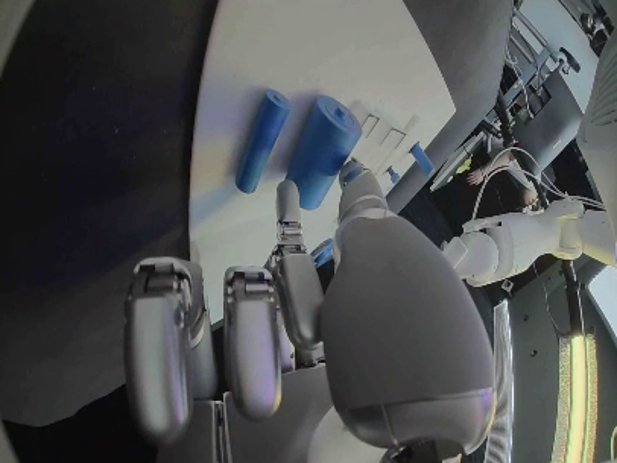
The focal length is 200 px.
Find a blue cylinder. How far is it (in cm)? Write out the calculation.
Pixel: (272, 111)
Opposite edges: (240, 190), (280, 95)
Span in the image = √((280 − 240)² + (190 − 95)²) = 103 px
Real span ≈ 4.8 cm
Depth = focal length × real span ÷ span in the image = 200 × 4.8 ÷ 103 = 9.3 cm
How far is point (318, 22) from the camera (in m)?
0.07
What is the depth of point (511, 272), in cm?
31.3
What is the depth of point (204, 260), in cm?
15.9
